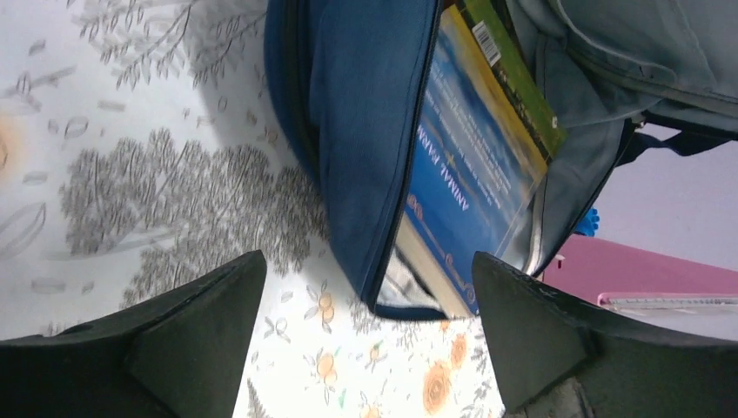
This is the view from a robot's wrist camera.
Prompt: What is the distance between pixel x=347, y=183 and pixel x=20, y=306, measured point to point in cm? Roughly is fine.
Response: 12

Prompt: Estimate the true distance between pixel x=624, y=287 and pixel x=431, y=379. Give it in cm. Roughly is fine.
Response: 30

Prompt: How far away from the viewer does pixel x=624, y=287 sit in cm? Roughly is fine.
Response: 44

